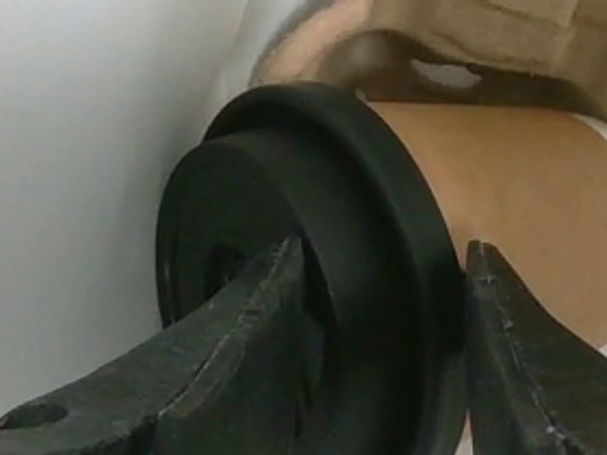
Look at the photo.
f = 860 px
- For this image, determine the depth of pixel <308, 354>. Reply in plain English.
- Looking through the camera, pixel <308, 354> is about 140 mm away.
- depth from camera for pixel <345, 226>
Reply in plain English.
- The camera depth at pixel <345, 226> is 145 mm.
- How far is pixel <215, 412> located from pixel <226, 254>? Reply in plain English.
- Pixel <215, 412> and pixel <226, 254> sit about 92 mm from each other.
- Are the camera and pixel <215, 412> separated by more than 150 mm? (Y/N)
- N
